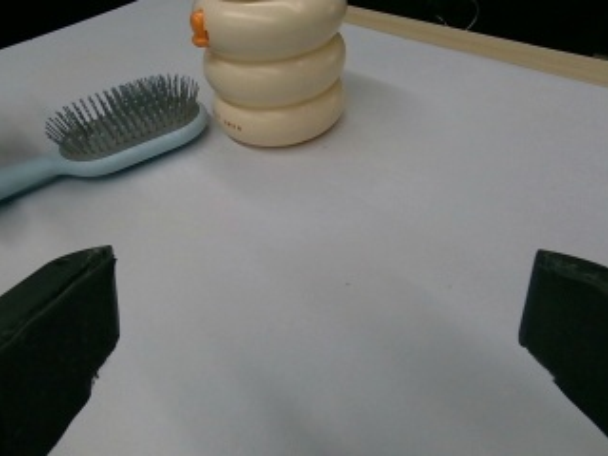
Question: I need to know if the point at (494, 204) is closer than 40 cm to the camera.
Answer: Yes

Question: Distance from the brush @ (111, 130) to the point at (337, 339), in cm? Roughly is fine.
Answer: 22 cm

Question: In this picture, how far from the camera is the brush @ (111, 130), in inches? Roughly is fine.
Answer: 12 in

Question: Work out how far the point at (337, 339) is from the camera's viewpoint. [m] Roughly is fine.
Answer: 0.20 m

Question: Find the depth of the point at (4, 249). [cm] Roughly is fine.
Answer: 25 cm

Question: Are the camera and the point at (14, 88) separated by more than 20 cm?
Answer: Yes

